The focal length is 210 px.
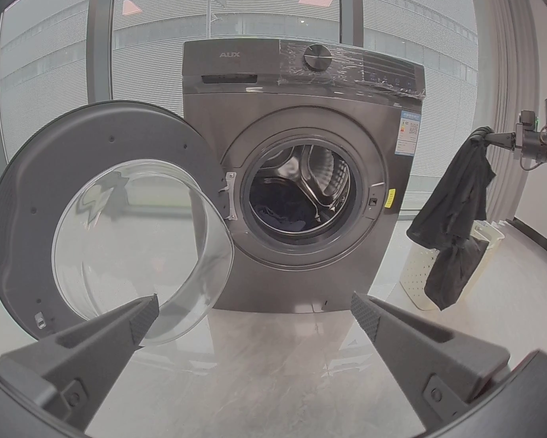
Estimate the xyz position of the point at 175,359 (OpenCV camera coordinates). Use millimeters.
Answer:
(-289, 449, 535)

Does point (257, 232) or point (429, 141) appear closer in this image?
point (257, 232)

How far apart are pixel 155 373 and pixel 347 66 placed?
37.45 inches

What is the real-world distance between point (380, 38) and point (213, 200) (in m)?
1.368

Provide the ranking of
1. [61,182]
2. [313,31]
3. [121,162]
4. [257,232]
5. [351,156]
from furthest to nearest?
[313,31] → [257,232] → [351,156] → [121,162] → [61,182]

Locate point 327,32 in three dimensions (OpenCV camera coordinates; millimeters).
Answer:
(342, -1044, 876)

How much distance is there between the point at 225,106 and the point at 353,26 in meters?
0.988

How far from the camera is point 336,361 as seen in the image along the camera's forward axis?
0.589 m

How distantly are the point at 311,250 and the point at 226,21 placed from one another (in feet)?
4.043

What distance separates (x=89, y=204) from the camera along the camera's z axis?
0.195 m

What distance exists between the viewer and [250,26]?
82.6 cm

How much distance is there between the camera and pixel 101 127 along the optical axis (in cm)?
18.0

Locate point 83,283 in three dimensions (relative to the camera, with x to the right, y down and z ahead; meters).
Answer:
(-0.250, 0.096, 0.203)

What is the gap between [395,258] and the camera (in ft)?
3.505

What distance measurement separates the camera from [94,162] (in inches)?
7.33

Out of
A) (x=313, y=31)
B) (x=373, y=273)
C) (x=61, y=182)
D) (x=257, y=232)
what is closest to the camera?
(x=61, y=182)

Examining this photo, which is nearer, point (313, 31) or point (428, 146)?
point (313, 31)

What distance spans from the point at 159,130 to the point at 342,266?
1.992 feet

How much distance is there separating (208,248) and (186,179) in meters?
0.145

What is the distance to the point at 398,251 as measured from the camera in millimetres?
1128

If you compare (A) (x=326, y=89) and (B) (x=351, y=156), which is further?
(B) (x=351, y=156)

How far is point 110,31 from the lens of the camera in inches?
26.63

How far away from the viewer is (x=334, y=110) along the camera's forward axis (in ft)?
1.355
